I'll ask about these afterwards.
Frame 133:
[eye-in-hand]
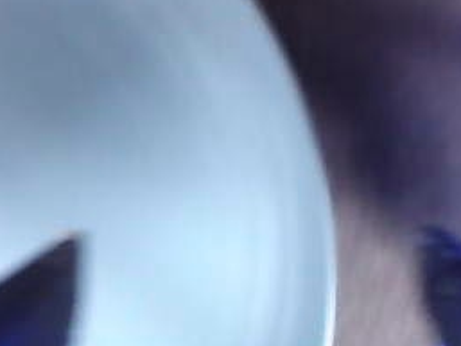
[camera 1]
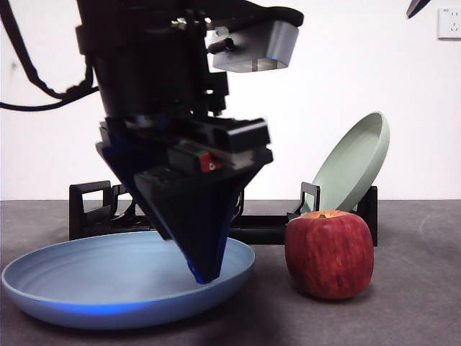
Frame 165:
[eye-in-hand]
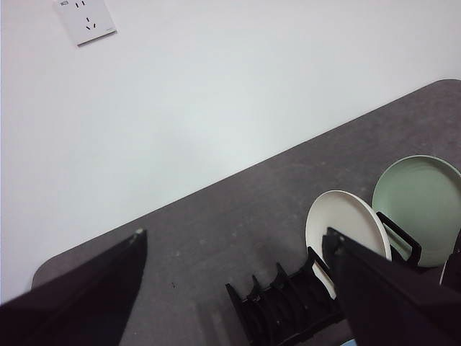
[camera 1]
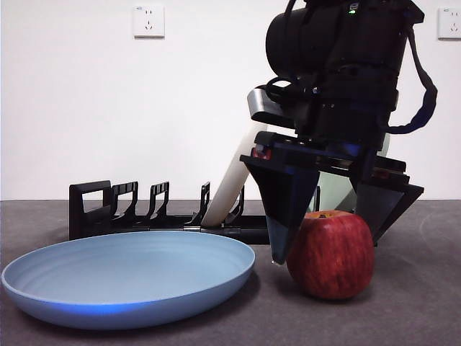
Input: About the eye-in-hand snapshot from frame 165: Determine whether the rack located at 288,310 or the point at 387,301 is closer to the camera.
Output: The point at 387,301
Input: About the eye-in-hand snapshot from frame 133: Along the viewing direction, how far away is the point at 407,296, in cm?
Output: 10.6 cm
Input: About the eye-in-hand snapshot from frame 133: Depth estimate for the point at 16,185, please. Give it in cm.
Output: 18.9 cm
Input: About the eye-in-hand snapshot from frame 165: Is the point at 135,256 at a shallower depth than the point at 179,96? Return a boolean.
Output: True
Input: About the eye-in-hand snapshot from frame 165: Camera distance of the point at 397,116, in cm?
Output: 101.2 cm
